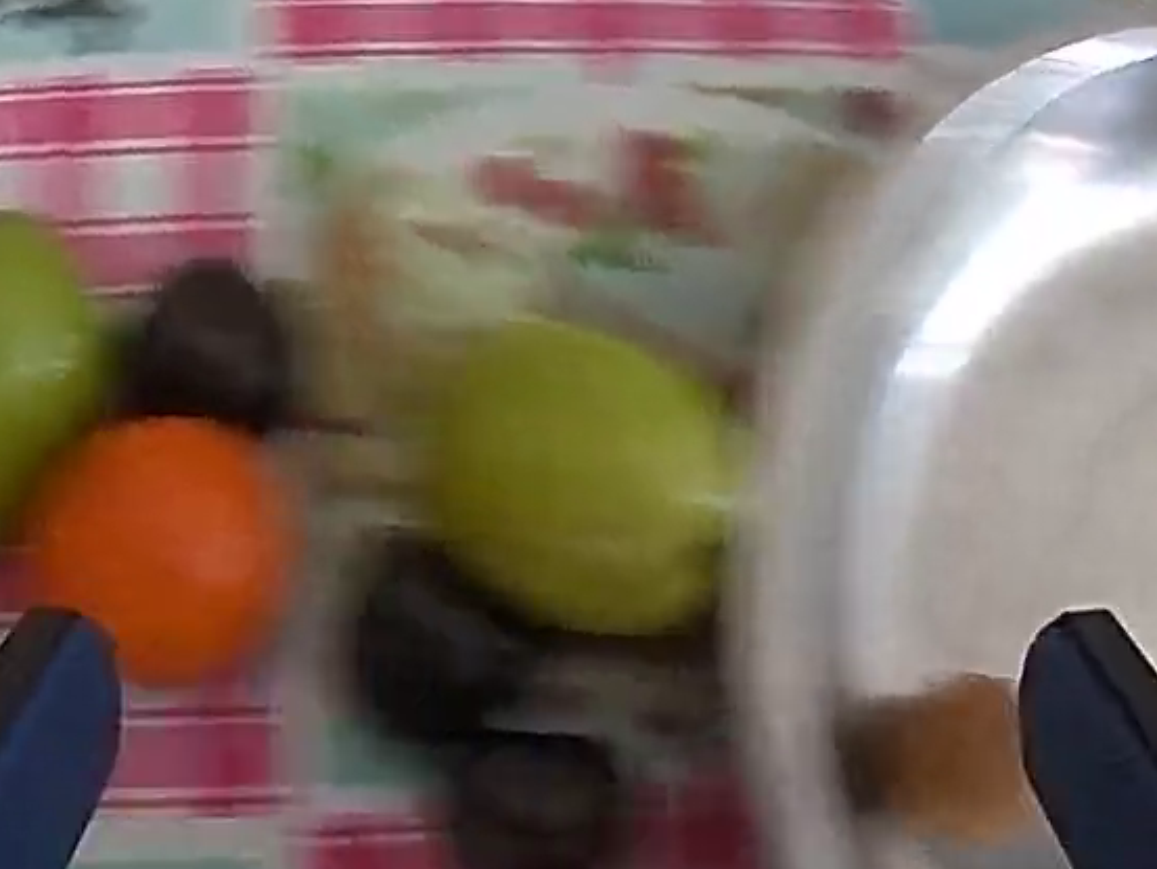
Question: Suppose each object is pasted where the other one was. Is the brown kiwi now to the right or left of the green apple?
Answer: Left

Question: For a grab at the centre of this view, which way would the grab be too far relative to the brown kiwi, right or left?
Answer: Left

